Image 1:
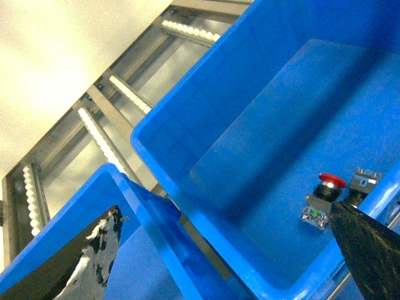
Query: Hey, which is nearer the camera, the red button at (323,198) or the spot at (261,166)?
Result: The red button at (323,198)
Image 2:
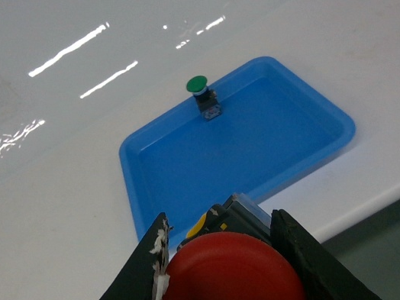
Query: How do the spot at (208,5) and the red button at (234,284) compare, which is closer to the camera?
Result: The red button at (234,284)
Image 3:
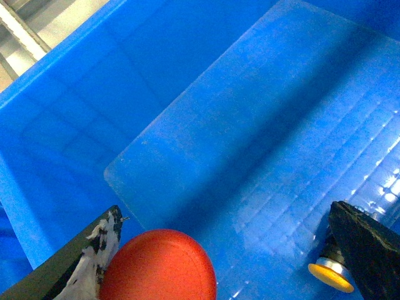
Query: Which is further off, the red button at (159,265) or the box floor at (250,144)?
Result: The box floor
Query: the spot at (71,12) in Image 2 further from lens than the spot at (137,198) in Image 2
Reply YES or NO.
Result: YES
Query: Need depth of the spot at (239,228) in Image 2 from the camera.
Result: 10.6 cm
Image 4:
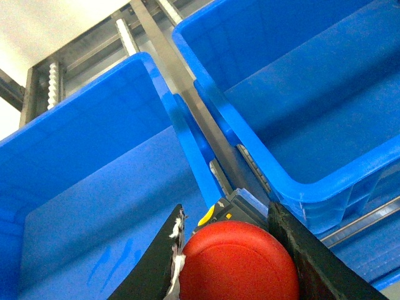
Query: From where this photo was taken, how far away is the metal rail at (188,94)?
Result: 50.3 cm
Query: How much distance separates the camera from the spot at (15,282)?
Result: 43.6 cm
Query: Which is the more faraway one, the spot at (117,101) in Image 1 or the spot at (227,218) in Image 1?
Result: The spot at (117,101) in Image 1
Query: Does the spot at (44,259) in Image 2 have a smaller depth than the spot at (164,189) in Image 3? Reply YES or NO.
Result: NO
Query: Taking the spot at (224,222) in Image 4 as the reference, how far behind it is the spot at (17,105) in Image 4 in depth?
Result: 72.8 cm
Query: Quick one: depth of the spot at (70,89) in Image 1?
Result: 90.7 cm
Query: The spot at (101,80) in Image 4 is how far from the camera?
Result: 38.0 cm
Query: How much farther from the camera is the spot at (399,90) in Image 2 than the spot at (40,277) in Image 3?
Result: 36.6 cm
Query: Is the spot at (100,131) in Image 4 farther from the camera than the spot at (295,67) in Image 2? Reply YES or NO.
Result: NO
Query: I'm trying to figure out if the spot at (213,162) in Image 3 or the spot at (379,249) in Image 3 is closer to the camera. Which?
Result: The spot at (379,249) in Image 3
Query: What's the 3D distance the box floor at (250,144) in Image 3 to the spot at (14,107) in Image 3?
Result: 24.6 cm
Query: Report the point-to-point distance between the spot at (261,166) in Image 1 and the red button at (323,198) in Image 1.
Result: 12.9 cm
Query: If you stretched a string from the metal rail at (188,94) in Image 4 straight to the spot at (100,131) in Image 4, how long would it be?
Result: 18.1 cm
